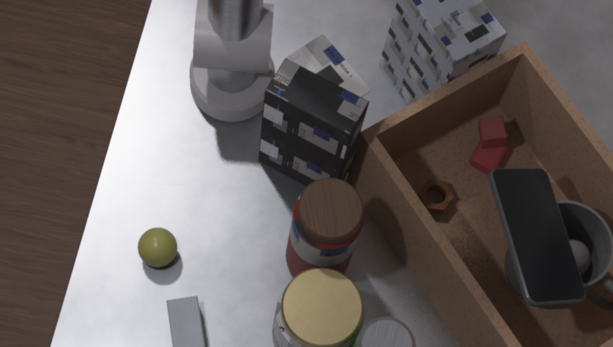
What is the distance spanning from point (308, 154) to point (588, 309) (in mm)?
331

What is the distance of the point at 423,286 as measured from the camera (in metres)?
1.18

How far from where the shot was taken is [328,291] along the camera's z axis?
1.07 metres

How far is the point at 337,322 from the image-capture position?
105.9 centimetres

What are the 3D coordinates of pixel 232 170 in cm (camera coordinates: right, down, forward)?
(-7.8, -0.3, 122.3)

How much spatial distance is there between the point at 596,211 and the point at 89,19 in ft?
4.49

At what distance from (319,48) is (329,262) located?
0.29 meters

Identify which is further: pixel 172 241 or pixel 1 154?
pixel 1 154

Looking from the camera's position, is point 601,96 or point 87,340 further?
point 601,96

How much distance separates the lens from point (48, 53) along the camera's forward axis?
226.4cm

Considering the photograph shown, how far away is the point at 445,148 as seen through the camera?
1248 millimetres

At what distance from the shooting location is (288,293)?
106.6cm

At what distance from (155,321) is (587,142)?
1.517 feet

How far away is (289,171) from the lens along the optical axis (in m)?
1.21

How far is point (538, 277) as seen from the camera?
1.09 m

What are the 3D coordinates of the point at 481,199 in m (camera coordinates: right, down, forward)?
(0.185, 0.027, 1.229)

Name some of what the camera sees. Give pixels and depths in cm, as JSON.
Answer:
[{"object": "box", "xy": [437, 43], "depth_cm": 111.8}, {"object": "charger", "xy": [487, 157], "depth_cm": 122.6}]

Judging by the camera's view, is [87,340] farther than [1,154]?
No
